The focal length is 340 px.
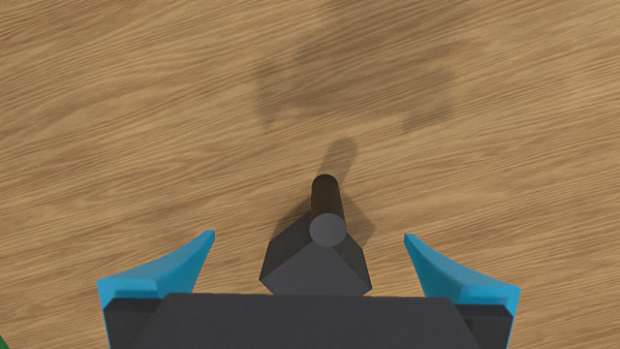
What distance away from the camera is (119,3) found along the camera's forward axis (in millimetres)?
207

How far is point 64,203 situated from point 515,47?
0.323 m

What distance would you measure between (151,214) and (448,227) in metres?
0.216

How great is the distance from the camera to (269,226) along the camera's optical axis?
248 millimetres

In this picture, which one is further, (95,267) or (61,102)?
(95,267)

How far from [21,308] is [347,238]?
270 millimetres

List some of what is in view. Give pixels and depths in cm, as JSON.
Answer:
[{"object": "cylinder", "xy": [326, 212], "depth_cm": 17.1}, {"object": "cube", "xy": [313, 265], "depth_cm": 20.1}]

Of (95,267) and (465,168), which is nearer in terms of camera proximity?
(465,168)

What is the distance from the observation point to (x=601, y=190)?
0.235 meters

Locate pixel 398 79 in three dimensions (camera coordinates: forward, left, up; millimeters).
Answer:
(216, -57, 61)

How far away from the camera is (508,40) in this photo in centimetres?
20.8

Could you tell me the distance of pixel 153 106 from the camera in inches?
8.83

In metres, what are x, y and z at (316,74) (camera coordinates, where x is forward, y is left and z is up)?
(0.216, -0.004, 0.064)

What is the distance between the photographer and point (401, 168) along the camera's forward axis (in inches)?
9.19

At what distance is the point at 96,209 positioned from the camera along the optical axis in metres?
0.247

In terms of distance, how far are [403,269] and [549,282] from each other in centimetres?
11.2

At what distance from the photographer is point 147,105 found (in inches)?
8.83

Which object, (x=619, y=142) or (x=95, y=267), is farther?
(x=95, y=267)
